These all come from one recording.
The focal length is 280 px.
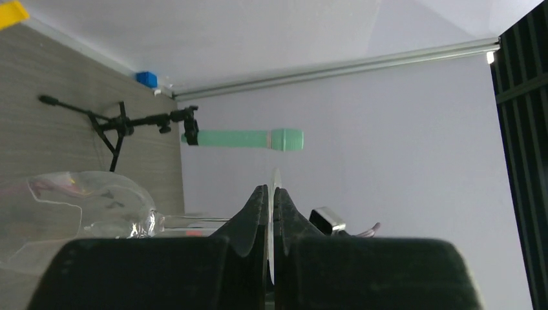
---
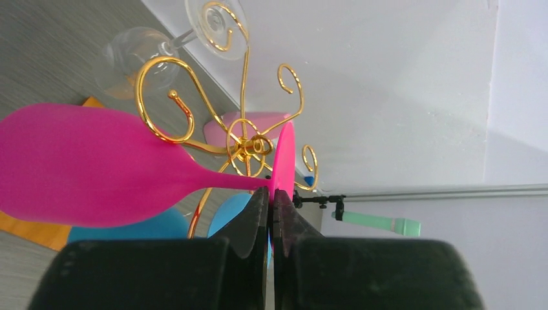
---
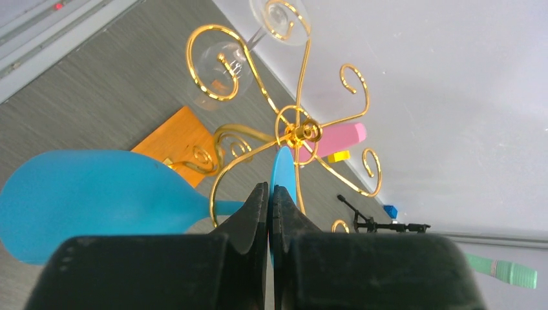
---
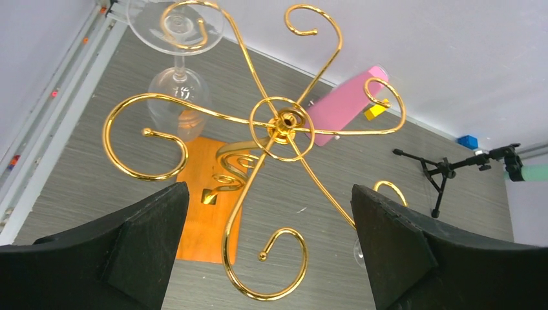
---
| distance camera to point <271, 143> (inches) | 9 |
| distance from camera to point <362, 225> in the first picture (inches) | 32 |
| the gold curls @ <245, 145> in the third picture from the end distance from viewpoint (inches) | 10 |
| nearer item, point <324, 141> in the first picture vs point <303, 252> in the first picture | point <303, 252> in the first picture |
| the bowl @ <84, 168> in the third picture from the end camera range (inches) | 6 |
